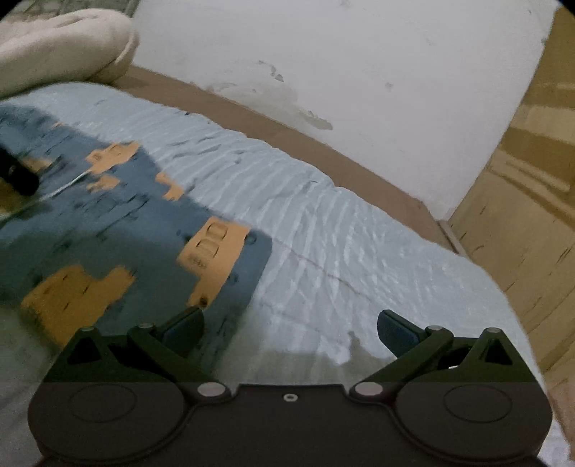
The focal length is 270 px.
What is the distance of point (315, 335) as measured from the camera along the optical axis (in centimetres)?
17.9

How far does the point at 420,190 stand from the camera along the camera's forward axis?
1.178 m

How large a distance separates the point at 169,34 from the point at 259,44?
1.928 feet

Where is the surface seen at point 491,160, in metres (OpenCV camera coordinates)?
(0.955, -0.417, 0.976)

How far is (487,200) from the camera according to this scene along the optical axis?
0.912m

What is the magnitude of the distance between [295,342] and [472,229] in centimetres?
110.4

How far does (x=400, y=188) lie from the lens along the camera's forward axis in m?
1.198

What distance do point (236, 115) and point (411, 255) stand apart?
82.7cm

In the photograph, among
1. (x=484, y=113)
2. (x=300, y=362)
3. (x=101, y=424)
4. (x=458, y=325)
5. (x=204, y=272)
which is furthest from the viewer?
(x=484, y=113)

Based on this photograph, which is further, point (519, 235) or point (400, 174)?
point (400, 174)

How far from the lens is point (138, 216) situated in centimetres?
18.5

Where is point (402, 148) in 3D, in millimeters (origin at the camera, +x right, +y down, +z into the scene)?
(514, -461, 1114)

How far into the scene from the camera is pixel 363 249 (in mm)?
315

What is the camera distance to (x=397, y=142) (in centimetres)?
111.0

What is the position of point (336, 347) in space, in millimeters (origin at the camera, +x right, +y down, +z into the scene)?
(32, 71, 179)

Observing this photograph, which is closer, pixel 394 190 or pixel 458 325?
pixel 458 325

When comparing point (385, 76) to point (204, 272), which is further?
point (385, 76)

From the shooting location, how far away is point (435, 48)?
2.766 ft

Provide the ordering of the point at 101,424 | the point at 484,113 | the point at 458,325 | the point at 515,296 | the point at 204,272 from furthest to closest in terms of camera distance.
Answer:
the point at 484,113
the point at 515,296
the point at 458,325
the point at 204,272
the point at 101,424

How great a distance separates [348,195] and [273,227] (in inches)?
8.31

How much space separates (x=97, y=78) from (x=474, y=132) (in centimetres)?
155.8

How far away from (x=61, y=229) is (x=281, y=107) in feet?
4.019

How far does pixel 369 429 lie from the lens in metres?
0.041
